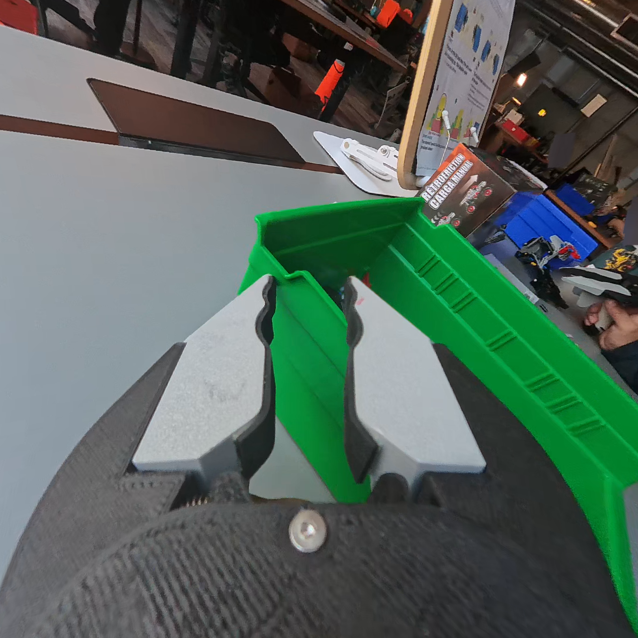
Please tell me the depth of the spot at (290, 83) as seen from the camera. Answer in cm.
Roughly 231.7 cm from the viewpoint.
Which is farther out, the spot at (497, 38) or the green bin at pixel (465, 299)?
I think the spot at (497, 38).
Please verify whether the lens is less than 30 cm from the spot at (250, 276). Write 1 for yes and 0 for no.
1
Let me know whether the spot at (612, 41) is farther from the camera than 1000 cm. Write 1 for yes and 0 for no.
0
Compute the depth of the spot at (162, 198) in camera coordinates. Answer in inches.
It's 10.6 in away.
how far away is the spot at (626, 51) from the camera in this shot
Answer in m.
Roughly 4.926 m from the viewpoint.
